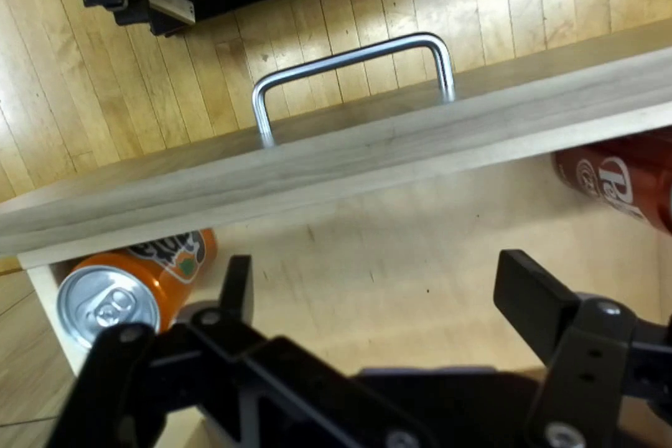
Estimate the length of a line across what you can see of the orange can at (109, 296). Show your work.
Actual size ≈ 7.4 cm
Edge pixels: (58, 308), (197, 276)
Size in pixels = √((197 − 58)² + (308 − 276)²) = 143 px
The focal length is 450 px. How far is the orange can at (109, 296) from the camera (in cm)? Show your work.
Depth = focal length × actual size ÷ size in pixels = 450 × 7.4 ÷ 143 = 23.3 cm
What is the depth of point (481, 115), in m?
0.177
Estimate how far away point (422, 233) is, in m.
0.305
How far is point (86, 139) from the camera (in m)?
1.039
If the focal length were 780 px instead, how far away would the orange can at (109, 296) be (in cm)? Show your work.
Depth = focal length × actual size ÷ size in pixels = 780 × 7.4 ÷ 143 = 40.4 cm
